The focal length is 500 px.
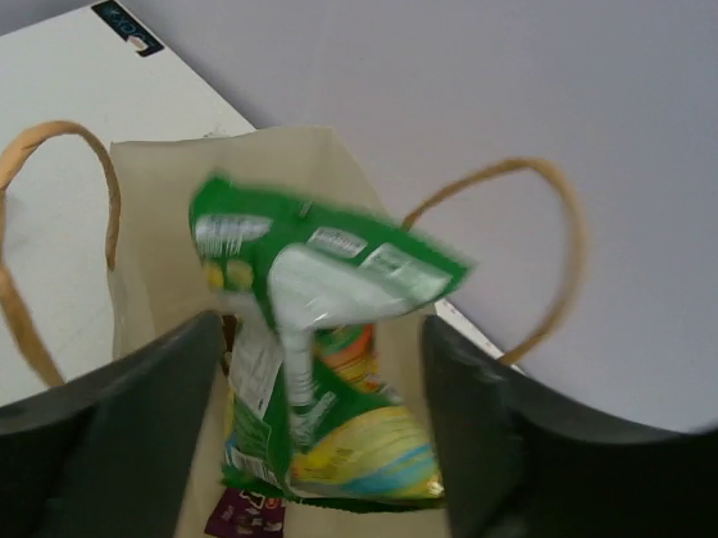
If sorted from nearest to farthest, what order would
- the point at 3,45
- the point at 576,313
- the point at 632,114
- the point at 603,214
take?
the point at 632,114 → the point at 603,214 → the point at 576,313 → the point at 3,45

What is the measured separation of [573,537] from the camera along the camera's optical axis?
6.4 centimetres

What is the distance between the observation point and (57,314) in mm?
444

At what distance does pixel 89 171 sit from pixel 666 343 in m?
0.570

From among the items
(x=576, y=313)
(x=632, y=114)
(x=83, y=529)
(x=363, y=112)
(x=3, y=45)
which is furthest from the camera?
(x=3, y=45)

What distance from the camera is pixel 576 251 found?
0.411m

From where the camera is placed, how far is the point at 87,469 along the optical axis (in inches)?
2.74

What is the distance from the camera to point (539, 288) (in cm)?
46.7

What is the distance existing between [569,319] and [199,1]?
1.684ft

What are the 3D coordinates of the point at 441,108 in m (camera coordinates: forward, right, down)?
(0.424, 0.069, -0.135)

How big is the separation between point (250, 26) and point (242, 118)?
0.117 meters

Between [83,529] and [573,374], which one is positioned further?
[573,374]

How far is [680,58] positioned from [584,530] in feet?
1.044

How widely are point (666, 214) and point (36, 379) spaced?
50.8cm

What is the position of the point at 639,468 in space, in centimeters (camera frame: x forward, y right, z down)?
(4.8, 2.7, 1.9)

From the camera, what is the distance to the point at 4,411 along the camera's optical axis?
0.247ft

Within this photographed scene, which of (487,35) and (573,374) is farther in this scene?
(573,374)

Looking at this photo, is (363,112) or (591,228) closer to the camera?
(591,228)

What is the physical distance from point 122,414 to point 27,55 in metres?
0.663

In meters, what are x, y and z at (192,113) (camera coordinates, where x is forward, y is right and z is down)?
(0.594, -0.199, -0.187)

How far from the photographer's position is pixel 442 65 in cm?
39.9

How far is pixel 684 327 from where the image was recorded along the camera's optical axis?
39.0 centimetres

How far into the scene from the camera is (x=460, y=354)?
0.113 metres
